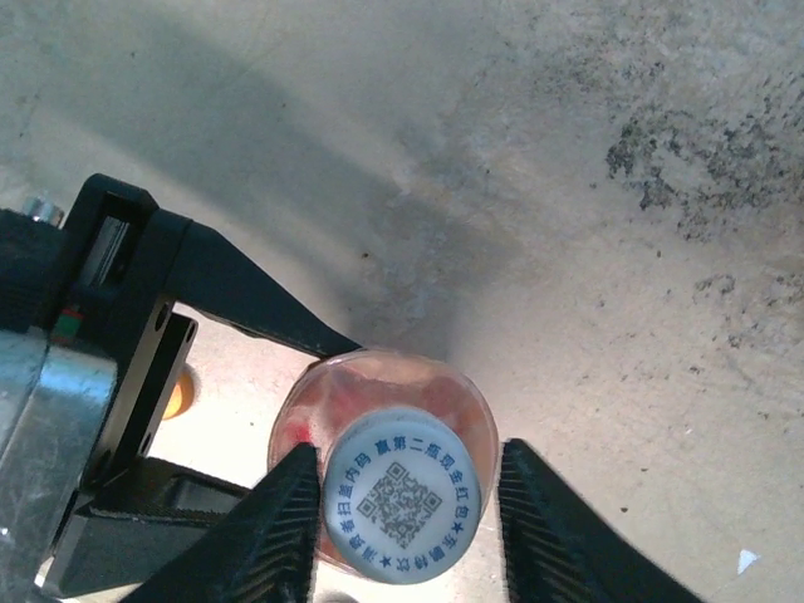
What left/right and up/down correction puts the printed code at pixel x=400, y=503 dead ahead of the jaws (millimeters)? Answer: 2 millimeters to the left and 1 millimeter down should do it.
